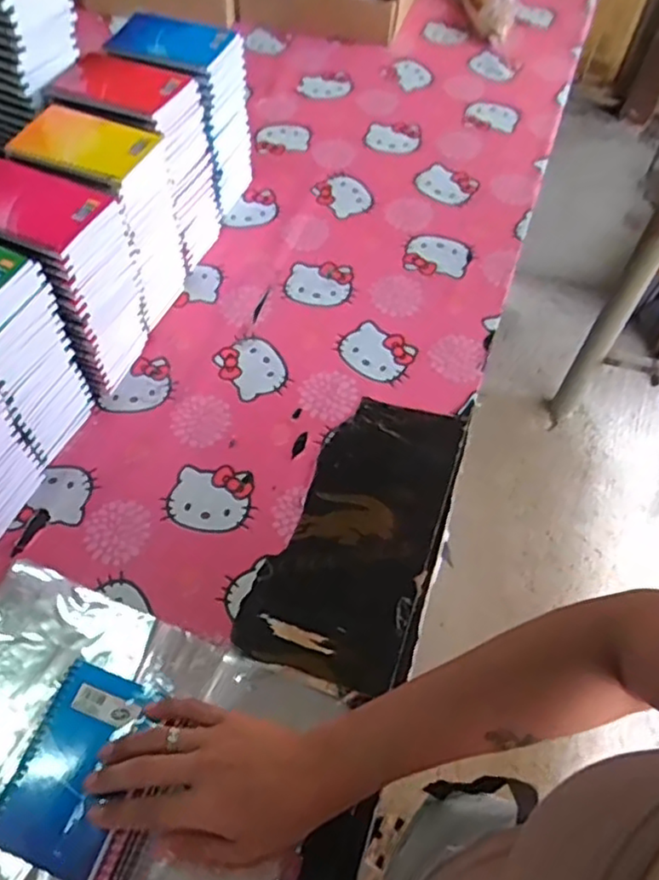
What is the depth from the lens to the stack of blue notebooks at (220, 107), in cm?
82.9
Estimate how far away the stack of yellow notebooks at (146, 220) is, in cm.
71.8
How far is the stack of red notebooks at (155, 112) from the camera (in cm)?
77.0
